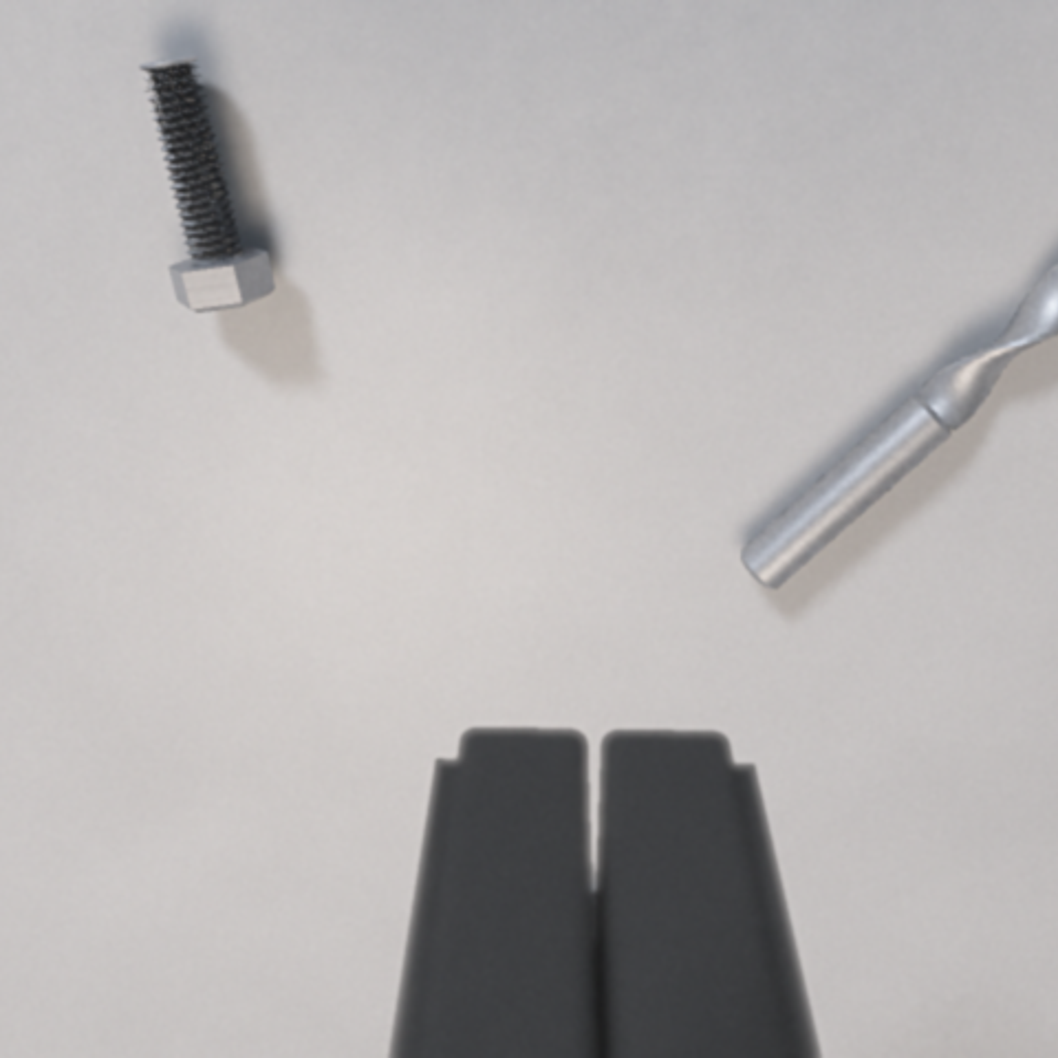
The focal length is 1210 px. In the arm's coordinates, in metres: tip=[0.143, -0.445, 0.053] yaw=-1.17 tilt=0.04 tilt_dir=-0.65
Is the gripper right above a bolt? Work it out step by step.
Bolt: pixel (201, 199)
Going straight down, the gripper lands at: (550, 366)
Offset right in the image ≈ -0.048 m
Offset up in the image ≈ 0.027 m
Image right, in the arm's axes = (cos(yaw), sin(yaw)) = (cos(-1.17), sin(-1.17)) = (0.390, -0.921)
Image up, in the arm's axes = (-sin(yaw), cos(yaw)) = (0.921, 0.390)
Move = offset right * image right + offset up * image up = -0.048 * (0.390, -0.921) + 0.027 * (0.921, 0.390) = (0.006, 0.055) m
New position = tip + move = (0.143, -0.445) + (0.006, 0.055) = (0.149, -0.390) m
Distance to move = sqrt(0.006^2 + 0.055^2) = 0.055 m
Lined up (within 0.02 m)? 0.055 >= 0.02, so no
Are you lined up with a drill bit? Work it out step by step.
Drill bit: pixel (962, 389)
Going straight down, the gripper lands at: (550, 366)
Offset right in the image ≈ 0.061 m
Offset up in the image ≈ -0.002 m
Image right, in the arm's axes = (cos(yaw), sin(yaw)) = (cos(-1.17), sin(-1.17)) = (0.390, -0.921)
Image up, in the arm's axes = (-sin(yaw), cos(yaw)) = (0.921, 0.390)
Move = offset right * image right + offset up * image up = 0.061 * (0.390, -0.921) + (-0.002) * (0.921, 0.390) = (0.022, -0.057) m
New position = tip + move = (0.143, -0.445) + (0.022, -0.057) = (0.165, -0.502) m
Distance to move = sqrt(0.022^2 + (-0.057)^2) = 0.061 m
Lined up (within 0.02 m)? 0.061 >= 0.02, so no
